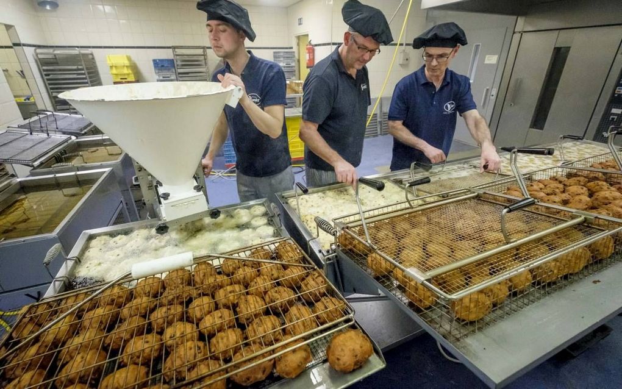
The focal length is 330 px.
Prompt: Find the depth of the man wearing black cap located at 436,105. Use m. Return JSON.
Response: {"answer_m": 1.98}

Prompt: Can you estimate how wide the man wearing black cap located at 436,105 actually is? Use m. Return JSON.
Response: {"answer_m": 0.51}

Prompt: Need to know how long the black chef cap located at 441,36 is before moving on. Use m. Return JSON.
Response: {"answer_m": 0.28}

